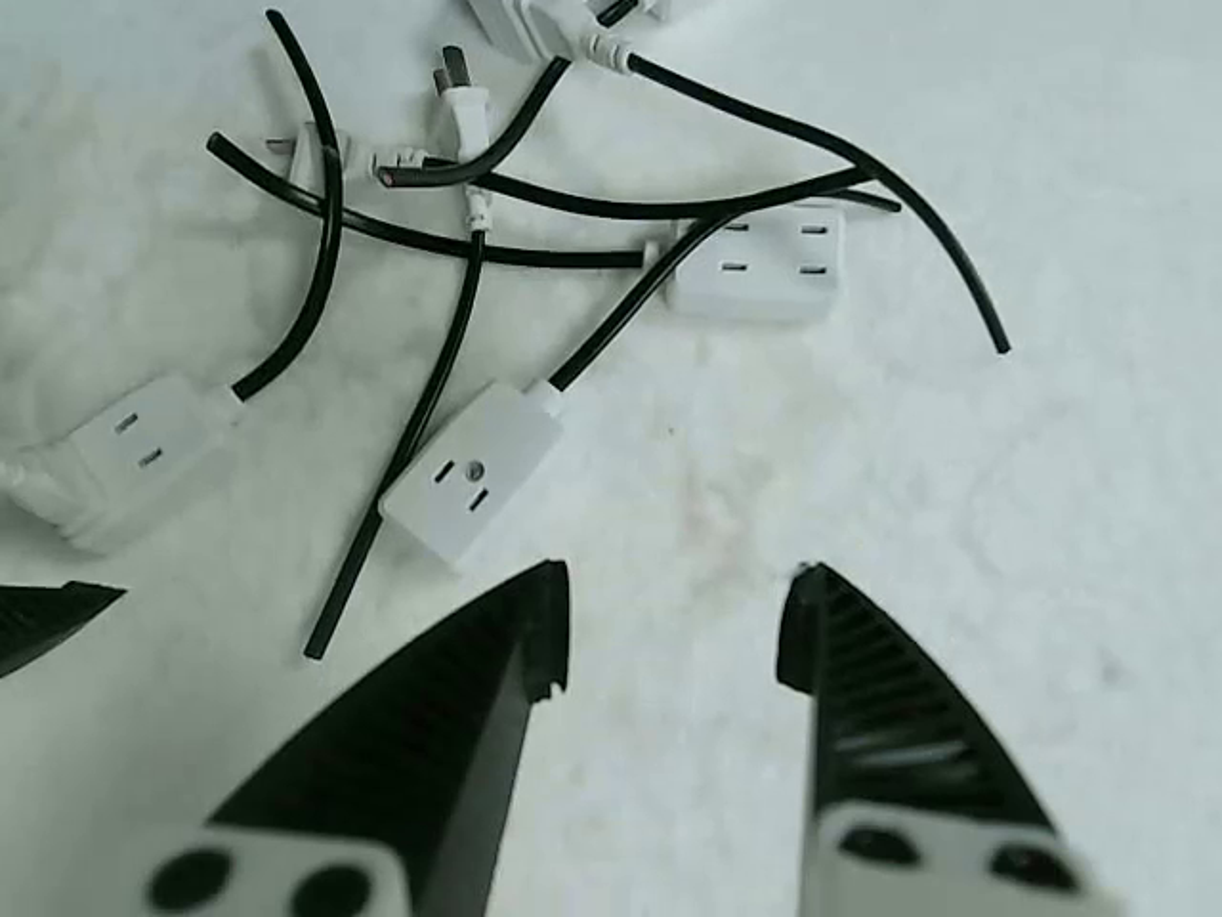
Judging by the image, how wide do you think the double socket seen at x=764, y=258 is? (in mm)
30
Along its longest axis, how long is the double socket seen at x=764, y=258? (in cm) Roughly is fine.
4
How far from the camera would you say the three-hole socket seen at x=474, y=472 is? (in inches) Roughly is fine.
9
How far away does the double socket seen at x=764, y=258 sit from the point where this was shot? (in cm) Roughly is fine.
24
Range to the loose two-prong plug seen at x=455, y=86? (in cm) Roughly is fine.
25
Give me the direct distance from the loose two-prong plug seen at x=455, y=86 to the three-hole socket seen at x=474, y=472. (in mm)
115
